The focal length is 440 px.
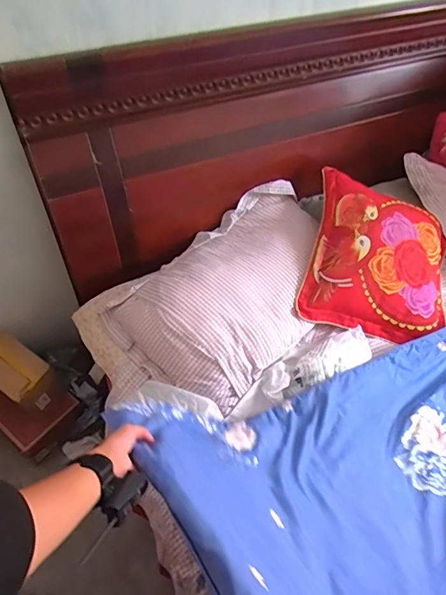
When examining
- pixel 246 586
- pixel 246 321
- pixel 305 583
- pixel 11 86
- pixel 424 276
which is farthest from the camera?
pixel 424 276

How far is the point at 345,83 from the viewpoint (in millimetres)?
1216

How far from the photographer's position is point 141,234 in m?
1.21

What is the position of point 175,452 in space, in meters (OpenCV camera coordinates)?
(-0.074, 0.243, 0.682)

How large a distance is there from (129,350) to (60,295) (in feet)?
1.16

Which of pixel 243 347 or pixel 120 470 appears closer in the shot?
pixel 120 470

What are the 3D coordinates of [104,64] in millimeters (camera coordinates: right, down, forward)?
(-243, -477, 891)

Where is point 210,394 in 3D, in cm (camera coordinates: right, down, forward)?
(-2.9, 22.7, 102.5)

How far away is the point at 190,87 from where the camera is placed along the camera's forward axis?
1021mm

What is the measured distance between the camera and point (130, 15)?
0.88 m

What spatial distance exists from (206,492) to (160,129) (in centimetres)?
81.7

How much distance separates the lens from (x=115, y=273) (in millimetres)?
1277

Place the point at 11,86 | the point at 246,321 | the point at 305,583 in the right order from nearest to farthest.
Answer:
the point at 305,583 < the point at 11,86 < the point at 246,321

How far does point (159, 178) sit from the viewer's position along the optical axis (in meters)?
1.13

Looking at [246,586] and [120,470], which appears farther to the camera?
[120,470]

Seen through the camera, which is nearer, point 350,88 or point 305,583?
point 305,583

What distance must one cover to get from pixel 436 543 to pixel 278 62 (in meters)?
1.10

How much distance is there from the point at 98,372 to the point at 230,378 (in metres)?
0.59

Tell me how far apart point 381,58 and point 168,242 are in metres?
0.79

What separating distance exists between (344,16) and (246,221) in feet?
1.85

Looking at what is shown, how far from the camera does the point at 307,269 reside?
1.15 metres

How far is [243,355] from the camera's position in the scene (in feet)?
3.40

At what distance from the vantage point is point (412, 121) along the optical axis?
55.28 inches
